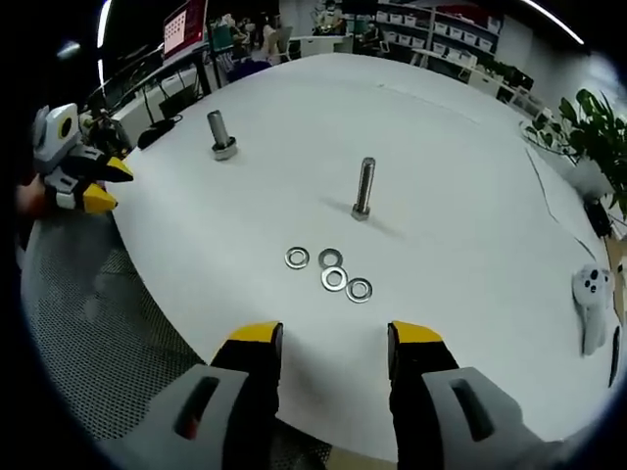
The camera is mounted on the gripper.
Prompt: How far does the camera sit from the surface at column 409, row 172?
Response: The depth is 22.4 cm.

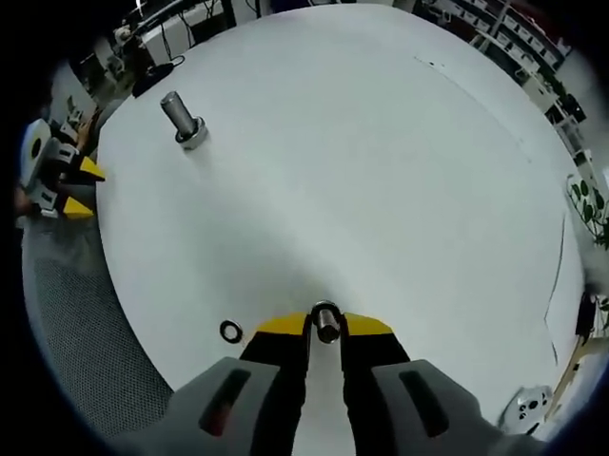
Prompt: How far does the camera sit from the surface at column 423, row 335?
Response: The depth is 12.7 cm.

